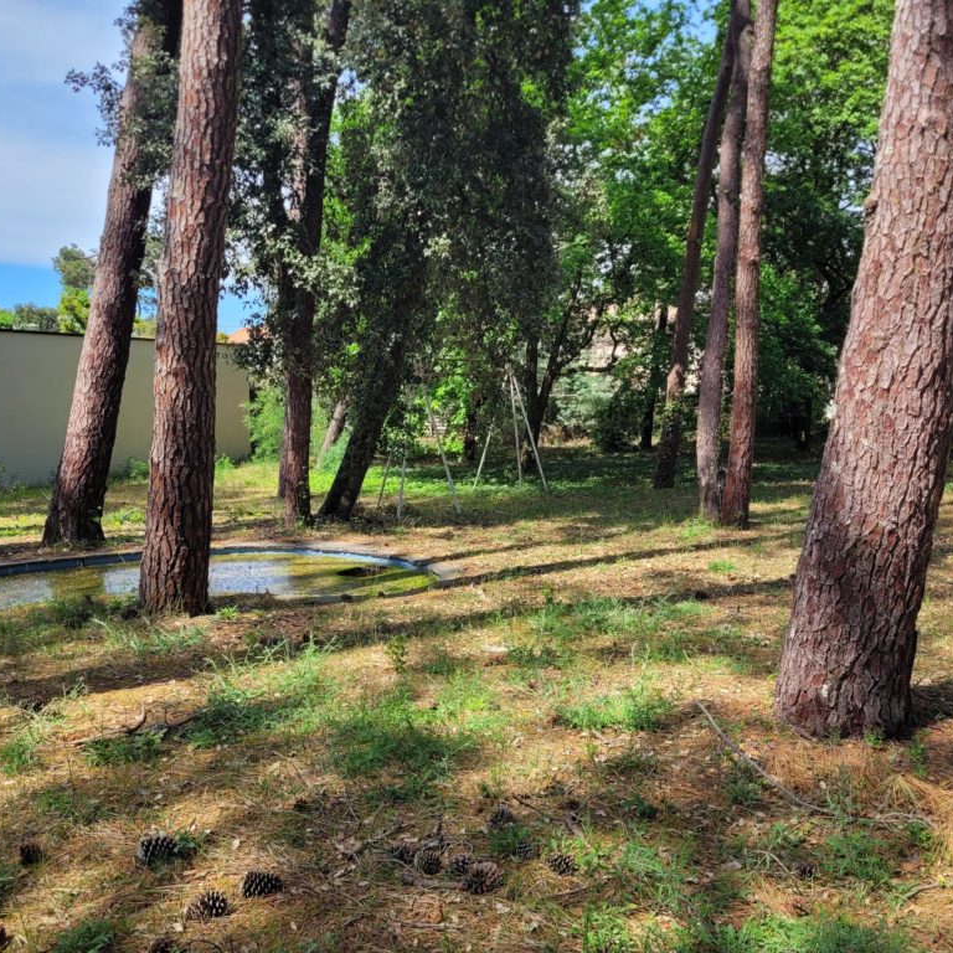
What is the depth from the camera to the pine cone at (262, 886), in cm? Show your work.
Edge pixels: (240, 886), (283, 882)
True span across the view: about 13.3 cm
Span in the image = sqrt((283 - 240)^2 + (886 - 882)^2) = 43 px
Focal length: about 950 px
Distance from the camera = focal length * true span / span in the image = 950 * 13.3 / 43 = 293.8 cm
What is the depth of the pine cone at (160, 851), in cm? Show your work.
Edge pixels: (136, 849), (179, 849)
True span across the view: about 14.2 cm
Span in the image = 179 - 136 = 43 px
Distance from the camera = focal length * true span / span in the image = 950 * 14.2 / 43 = 313.7 cm
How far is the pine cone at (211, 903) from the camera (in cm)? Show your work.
Edge pixels: (186, 911), (230, 902)
True span across the view: about 13.4 cm
Span in the image = sqrt((230 - 186)^2 + (911 - 902)^2) = 45 px
Distance from the camera = focal length * true span / span in the image = 950 * 13.4 / 45 = 282.9 cm
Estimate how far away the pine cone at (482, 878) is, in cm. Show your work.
Edge pixels: (462, 878), (503, 878)
True span across the view: about 12.5 cm
Span in the image = 503 - 462 = 41 px
Distance from the camera = focal length * true span / span in the image = 950 * 12.5 / 41 = 289.6 cm
